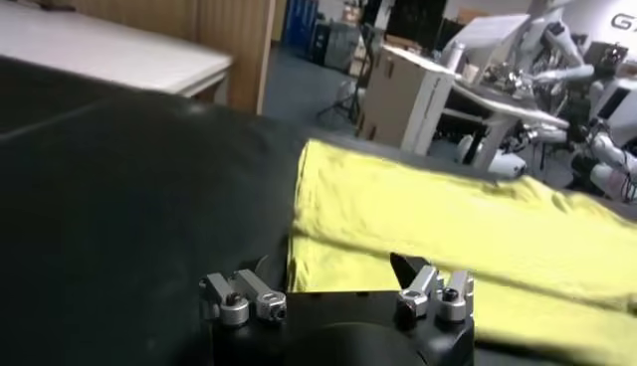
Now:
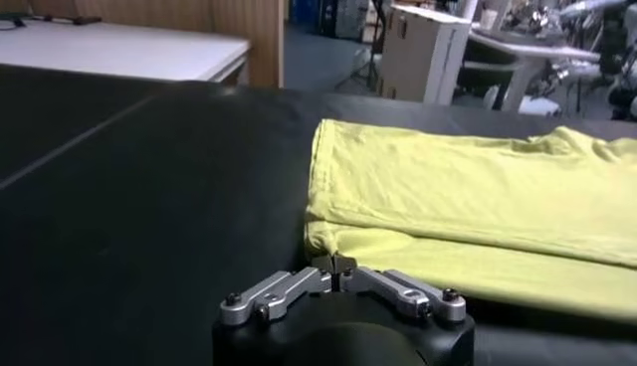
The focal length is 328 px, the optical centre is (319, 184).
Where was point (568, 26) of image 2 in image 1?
[539, 90]
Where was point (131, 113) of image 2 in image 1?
[72, 119]
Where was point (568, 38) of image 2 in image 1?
[538, 101]
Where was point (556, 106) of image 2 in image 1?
[523, 163]
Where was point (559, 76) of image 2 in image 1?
[529, 135]
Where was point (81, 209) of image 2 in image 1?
out of view
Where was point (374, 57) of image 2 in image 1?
[359, 90]
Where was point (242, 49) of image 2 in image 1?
[223, 64]
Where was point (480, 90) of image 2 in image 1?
[455, 136]
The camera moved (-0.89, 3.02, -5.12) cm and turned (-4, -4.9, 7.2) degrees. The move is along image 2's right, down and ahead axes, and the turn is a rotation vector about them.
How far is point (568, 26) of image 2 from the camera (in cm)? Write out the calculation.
In image 1: (539, 90)
Lens distortion: small
Corrected for the turn = (539, 90) rotated by (4, 4.9, -7.2) degrees = (572, 26)
Shift in x = 572 - 568 = 4 px, too small to triangulate
Depth by eye ≈ 247.9 cm
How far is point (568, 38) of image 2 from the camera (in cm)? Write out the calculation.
In image 1: (538, 101)
Lens distortion: small
Corrected for the turn = (538, 101) rotated by (4, 4.9, -7.2) degrees = (572, 39)
Shift in x = 572 - 568 = 4 px, too small to triangulate
Depth by eye ≈ 253.2 cm
